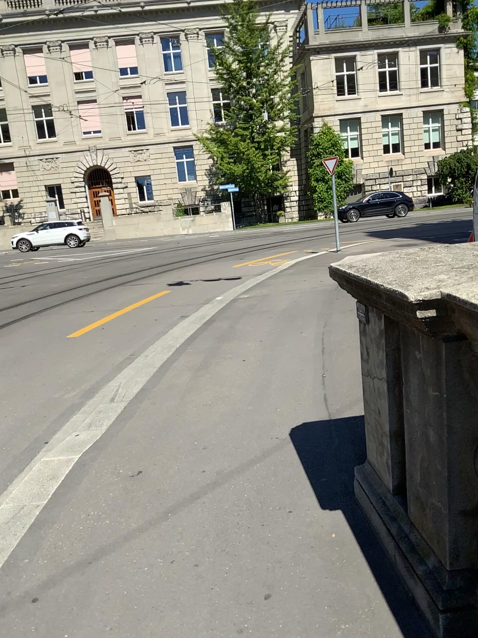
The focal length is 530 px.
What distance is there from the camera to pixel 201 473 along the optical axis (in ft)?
8.95

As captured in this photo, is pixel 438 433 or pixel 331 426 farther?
pixel 331 426

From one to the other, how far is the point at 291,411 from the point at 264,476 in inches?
36.2

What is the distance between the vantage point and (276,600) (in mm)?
1832

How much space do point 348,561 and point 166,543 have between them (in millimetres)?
747

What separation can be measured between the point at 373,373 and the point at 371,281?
461 millimetres

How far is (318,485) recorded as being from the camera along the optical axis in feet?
8.20

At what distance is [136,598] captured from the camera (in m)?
1.91

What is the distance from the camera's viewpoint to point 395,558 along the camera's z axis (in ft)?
6.02

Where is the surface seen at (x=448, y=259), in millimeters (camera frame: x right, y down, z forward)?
(669, -186, 1705)

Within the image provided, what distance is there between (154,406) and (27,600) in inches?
74.5

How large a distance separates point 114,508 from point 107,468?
442 mm

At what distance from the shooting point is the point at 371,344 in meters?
1.95

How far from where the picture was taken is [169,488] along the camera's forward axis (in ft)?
8.62

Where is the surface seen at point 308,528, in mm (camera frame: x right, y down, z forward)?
(284, 871, 2189)

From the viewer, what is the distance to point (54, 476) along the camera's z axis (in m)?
3.18

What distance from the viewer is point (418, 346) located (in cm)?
155

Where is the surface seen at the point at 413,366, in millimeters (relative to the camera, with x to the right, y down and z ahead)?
(528, 150, 1614)

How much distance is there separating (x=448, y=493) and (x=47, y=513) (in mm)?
1877
